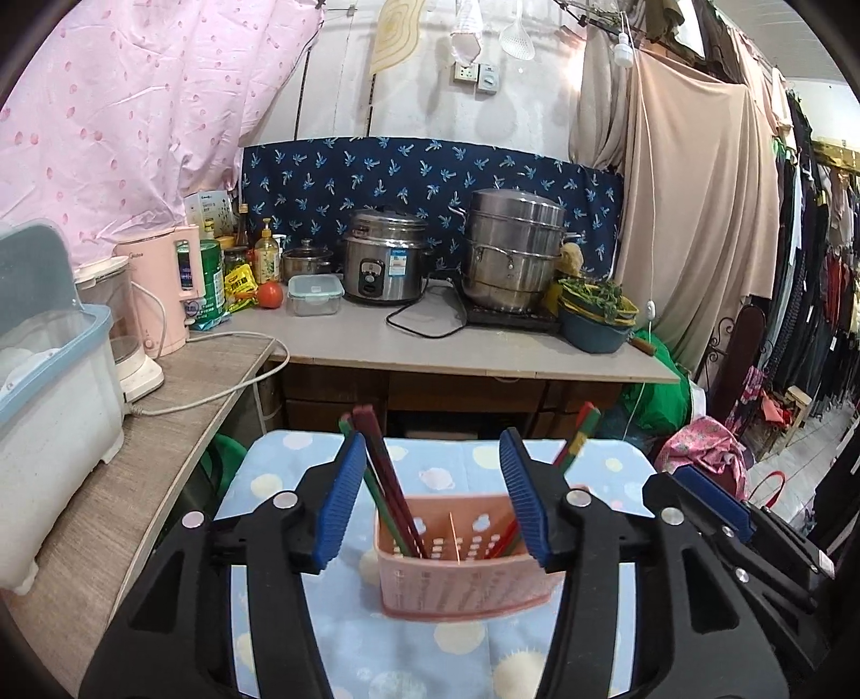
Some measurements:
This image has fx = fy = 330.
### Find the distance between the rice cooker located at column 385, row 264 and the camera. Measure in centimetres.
About 87.1 cm from the camera.

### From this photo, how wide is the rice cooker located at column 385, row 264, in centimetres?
Looks like 23.3 cm.

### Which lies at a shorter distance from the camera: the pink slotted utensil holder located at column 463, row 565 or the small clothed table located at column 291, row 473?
The pink slotted utensil holder is closer.

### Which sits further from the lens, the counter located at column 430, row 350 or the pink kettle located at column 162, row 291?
The farther one is the counter.

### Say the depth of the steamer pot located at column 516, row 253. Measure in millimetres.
Roughly 779 mm from the viewpoint.

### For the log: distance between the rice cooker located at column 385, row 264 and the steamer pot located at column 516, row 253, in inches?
Just about 13.8 in.

